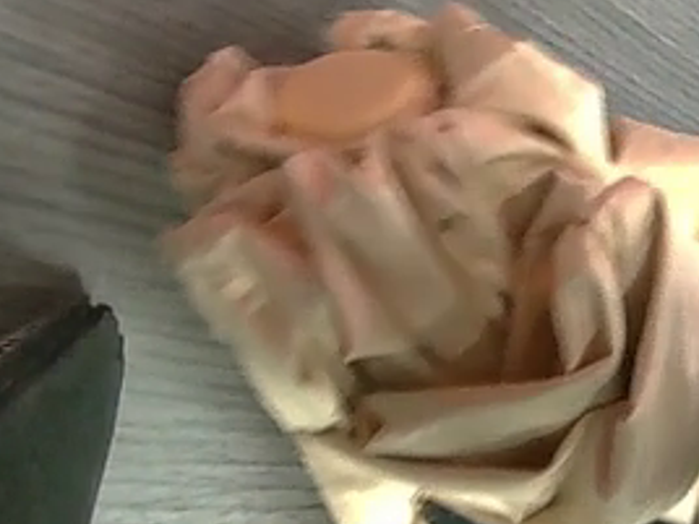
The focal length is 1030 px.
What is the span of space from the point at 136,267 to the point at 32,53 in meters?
0.04

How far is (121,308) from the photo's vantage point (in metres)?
0.16

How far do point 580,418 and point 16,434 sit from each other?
68mm

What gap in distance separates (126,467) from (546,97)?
90 millimetres

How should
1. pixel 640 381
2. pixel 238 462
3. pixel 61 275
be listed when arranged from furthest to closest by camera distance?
pixel 238 462 > pixel 61 275 > pixel 640 381

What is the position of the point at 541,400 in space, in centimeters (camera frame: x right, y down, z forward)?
(2.4, 1.7, 12.9)

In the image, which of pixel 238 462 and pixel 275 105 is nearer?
pixel 275 105

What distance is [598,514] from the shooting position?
134 millimetres

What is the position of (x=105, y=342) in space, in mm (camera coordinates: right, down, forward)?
(-34, 11, 150)

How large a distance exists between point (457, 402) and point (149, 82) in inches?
2.53

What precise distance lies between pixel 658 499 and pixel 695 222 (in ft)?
0.14

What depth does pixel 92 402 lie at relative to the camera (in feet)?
0.47

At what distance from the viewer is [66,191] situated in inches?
5.83

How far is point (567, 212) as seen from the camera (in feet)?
0.43

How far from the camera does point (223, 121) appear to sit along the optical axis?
0.14 meters

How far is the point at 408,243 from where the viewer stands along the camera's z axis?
0.438 feet

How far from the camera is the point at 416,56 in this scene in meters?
0.14

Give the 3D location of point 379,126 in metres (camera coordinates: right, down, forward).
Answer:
(0.004, -0.018, 0.138)

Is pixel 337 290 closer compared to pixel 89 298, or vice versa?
pixel 337 290

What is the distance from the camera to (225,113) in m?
0.14

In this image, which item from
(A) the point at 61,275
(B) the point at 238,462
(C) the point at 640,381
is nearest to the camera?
(C) the point at 640,381

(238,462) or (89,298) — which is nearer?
(89,298)

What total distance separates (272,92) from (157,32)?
0.065 ft
